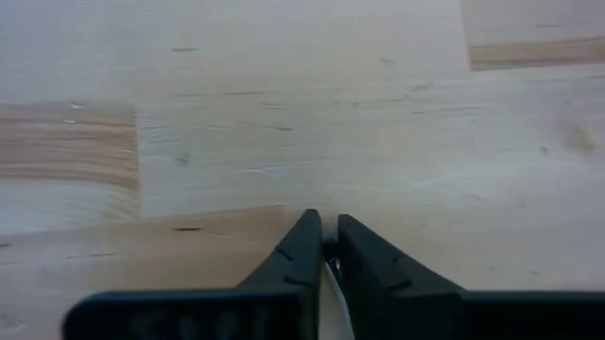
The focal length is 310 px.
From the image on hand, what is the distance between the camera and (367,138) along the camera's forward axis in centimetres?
10.8

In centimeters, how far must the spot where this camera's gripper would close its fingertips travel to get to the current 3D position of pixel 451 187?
4.5

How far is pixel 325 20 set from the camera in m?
0.108

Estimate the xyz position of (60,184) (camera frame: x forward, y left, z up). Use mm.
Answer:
(97, 78, -4)

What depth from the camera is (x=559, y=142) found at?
0.378ft

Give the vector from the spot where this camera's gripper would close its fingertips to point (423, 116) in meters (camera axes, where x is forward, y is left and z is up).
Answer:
(0.001, -0.033, 0.039)

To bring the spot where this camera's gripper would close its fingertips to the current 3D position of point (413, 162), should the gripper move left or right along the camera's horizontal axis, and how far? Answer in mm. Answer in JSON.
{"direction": "right", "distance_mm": 28}

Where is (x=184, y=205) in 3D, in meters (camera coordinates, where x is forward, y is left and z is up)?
(0.100, 0.040, -0.011)

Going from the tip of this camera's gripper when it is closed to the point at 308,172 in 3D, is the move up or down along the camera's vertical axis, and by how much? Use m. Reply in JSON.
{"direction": "up", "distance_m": 0.019}

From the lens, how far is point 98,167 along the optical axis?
3.87 inches

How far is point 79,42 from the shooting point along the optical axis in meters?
0.099

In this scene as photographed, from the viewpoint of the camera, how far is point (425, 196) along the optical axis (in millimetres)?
109

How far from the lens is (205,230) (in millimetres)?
101

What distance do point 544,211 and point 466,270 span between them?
0.126 ft

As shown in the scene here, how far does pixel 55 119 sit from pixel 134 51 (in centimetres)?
3.3

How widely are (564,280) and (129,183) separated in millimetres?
159

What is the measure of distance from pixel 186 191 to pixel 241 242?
0.025 m

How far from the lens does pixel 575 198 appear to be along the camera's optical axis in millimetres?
115

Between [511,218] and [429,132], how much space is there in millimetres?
44

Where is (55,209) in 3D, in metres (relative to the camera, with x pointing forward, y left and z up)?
(0.096, 0.079, -0.012)

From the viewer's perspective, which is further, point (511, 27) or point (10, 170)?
point (511, 27)

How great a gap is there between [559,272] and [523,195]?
0.032 m

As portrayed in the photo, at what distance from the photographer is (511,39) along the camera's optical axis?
11.5cm
